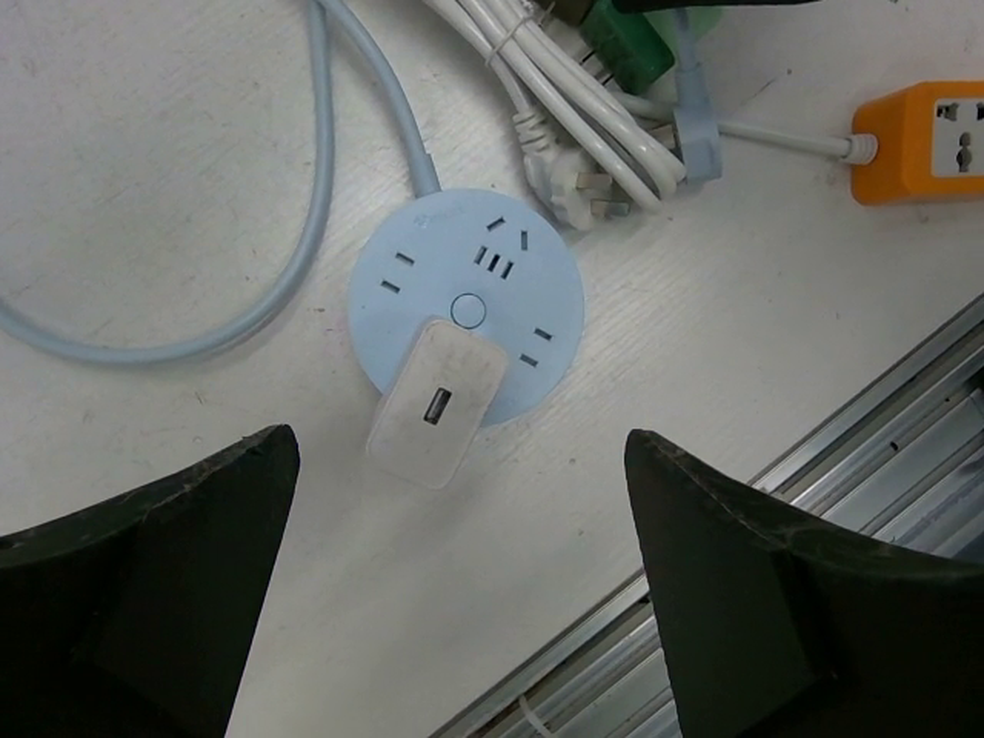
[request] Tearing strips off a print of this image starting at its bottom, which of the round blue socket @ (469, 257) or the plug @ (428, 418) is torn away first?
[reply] the plug
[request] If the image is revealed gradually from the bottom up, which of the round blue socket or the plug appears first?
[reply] the plug
